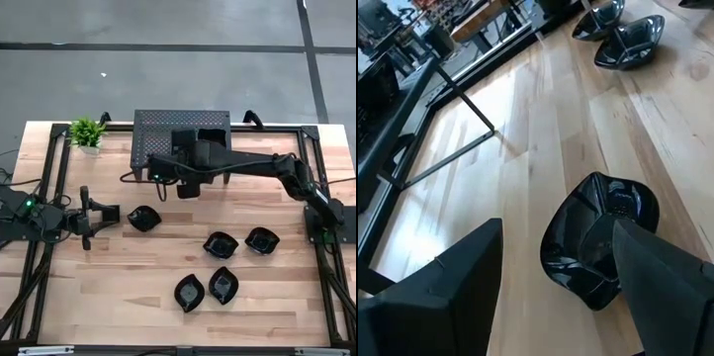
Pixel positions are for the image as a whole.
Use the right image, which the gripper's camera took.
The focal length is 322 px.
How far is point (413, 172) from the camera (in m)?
0.603
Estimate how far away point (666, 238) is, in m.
0.213
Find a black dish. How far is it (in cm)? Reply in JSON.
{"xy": [599, 237], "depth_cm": 23.8}
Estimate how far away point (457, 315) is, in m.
0.059
